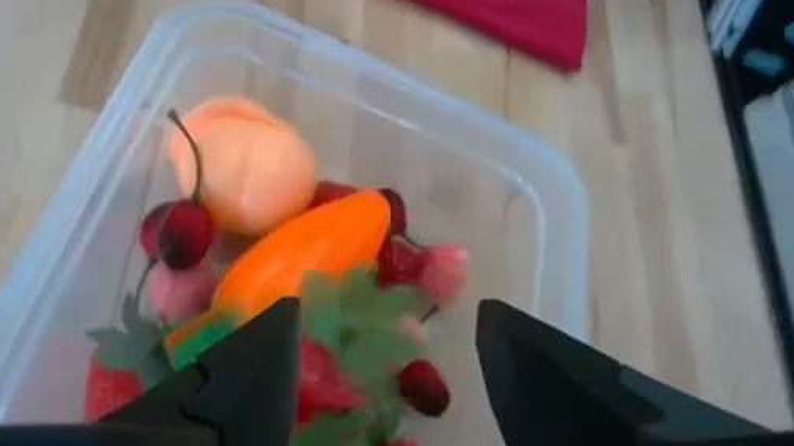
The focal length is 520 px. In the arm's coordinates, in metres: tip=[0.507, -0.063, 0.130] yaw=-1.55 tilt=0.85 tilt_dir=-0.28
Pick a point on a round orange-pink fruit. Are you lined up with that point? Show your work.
Round orange-pink fruit: pixel (248, 162)
Spot straight below the gripper: (275, 397)
Error right in the picture ≈ -0.026 m
Error up in the picture ≈ 0.078 m
Picture right, in the arm's axes = (cos(yaw), sin(yaw)) = (cos(-1.55), sin(-1.55)) = (0.021, -1.000)
Picture up, in the arm's axes = (-sin(yaw), cos(yaw)) = (1.000, 0.021)
Move = error right · picture right + error up · picture up = -0.026 · (0.021, -1.000) + 0.078 · (1.000, 0.021) = (0.077, 0.028) m
Goal = tip + move = (0.507, -0.063) + (0.077, 0.028) = (0.584, -0.035) m
Distance to move = √(0.077² + 0.028²) = 0.082 m
Lined up (within 0.02 m)? 0.082 ≥ 0.02, so no
